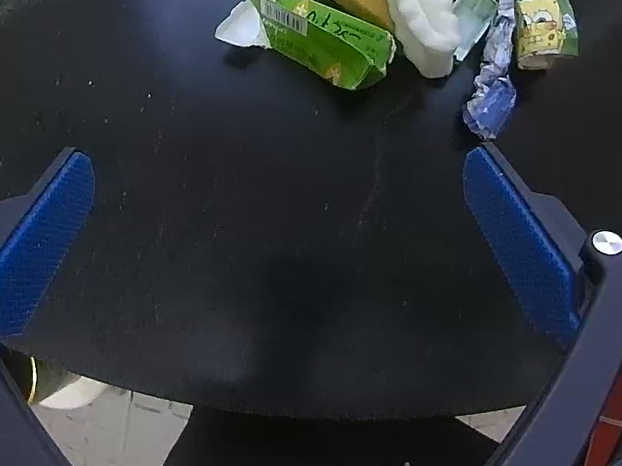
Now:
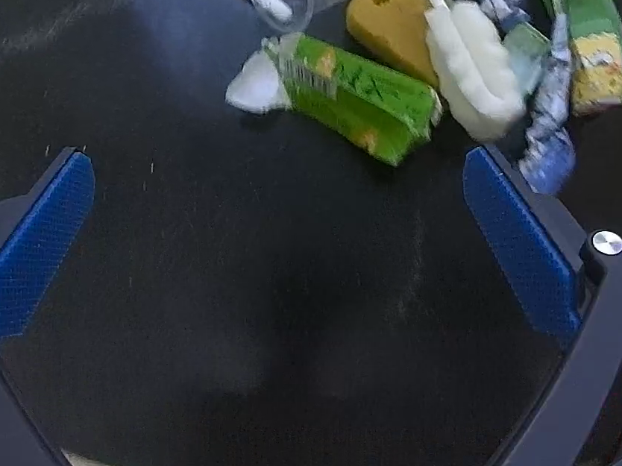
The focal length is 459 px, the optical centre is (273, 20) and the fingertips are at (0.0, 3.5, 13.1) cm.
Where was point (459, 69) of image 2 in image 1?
[408, 11]
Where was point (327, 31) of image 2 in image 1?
out of view
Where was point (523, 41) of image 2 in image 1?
[475, 3]
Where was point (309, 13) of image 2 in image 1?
out of view
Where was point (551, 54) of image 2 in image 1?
[498, 13]
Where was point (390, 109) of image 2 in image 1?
[352, 45]
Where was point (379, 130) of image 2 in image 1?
[343, 64]
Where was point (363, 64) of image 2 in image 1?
[332, 12]
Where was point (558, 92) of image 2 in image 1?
[503, 44]
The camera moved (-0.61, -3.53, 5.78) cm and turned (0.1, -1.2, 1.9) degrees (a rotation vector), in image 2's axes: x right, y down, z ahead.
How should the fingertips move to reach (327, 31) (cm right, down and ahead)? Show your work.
Match in image 1: out of view, so can't triangulate
Depth by eye ≈ 33.4 cm
Right of the camera = (x - centre x) * depth / focal length = (327 - 273) * 33.4 / 459 = 3.9 cm
Down from the camera = (y - centre y) * depth / focal length = (31 - 20) * 33.4 / 459 = 0.8 cm
Offset = (right, down, depth) - fingertips = (3.9, 0.8, 33.4) - (0.0, 3.5, 13.1) = (3.9, -2.7, 20.3) cm
Between the fingers? no
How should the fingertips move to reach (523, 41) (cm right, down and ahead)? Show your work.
Match in image 1: (475, 3)
Lens distortion: too large to triangulate
Depth by eye ≈ 29.7 cm
Right of the camera ≈ 18.1 cm
Down from the camera ≈ 1.5 cm
Offset = (right, down, depth) - fingertips = (18.1, 1.5, 29.7) - (0.0, 3.5, 13.1) = (18.1, -2.0, 16.6) cm
Between the fingers? no
